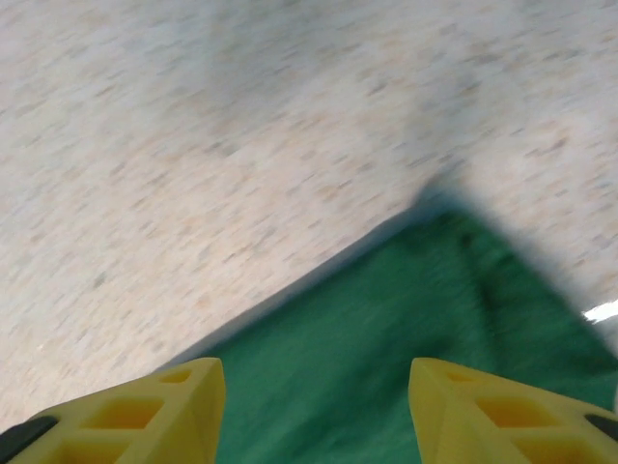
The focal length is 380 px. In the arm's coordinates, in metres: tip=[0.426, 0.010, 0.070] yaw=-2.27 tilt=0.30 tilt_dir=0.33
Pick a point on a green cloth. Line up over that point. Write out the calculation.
Green cloth: at (319, 371)
Spot straight below the gripper: (354, 278)
Offset right in the image ≈ -0.014 m
Offset up in the image ≈ -0.047 m
Image right, in the arm's axes = (cos(yaw), sin(yaw)) = (cos(-2.27), sin(-2.27)) = (-0.644, -0.765)
Image up, in the arm's axes = (-sin(yaw), cos(yaw)) = (0.765, -0.644)
Move = offset right × image right + offset up × image up = -0.014 × (-0.644, -0.765) + (-0.047) × (0.765, -0.644) = (-0.027, 0.041) m
Goal = tip + move = (0.426, 0.010) + (-0.027, 0.041) = (0.399, 0.051) m
Length of the move = √((-0.027)² + 0.041²) = 0.049 m
Lined up before moving (within 0.02 m)? 0.049 ≥ 0.02, so no
